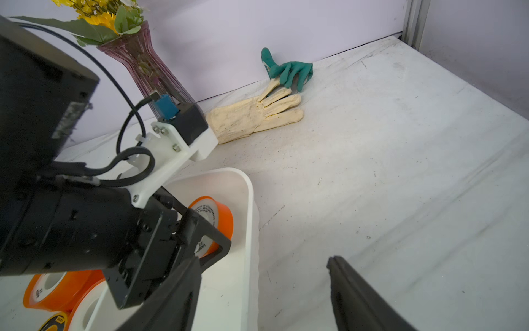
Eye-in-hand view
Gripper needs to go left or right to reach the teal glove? right
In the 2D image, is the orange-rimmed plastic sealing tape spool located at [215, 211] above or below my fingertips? above
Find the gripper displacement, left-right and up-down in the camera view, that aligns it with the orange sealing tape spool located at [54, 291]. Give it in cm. 26.1 left and 15.2 down
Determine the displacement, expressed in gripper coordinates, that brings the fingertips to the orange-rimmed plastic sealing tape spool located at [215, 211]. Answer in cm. 5.6 left, 6.1 down and 11.0 forward
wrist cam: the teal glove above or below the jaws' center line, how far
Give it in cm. 7.7 up
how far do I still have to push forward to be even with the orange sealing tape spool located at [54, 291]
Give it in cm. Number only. 7.5
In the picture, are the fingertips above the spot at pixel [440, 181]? no
